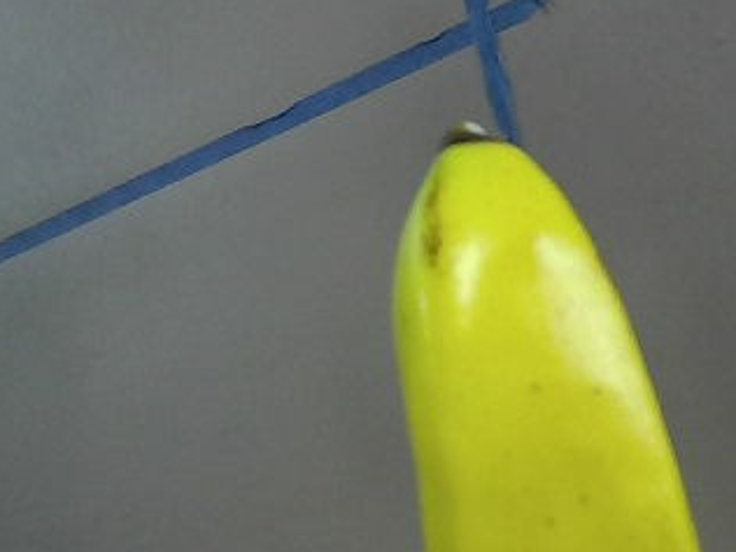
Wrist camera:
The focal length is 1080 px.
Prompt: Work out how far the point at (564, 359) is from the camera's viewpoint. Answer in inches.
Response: About 5.0 in from the camera.

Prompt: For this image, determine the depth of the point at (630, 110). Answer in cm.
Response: 35.7 cm from the camera.

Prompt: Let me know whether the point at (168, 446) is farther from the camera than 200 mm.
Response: Yes

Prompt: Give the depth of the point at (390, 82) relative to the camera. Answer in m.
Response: That's 0.415 m.

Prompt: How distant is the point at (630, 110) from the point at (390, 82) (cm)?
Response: Around 10.0 cm, point to point.

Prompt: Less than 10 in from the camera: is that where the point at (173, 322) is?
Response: No

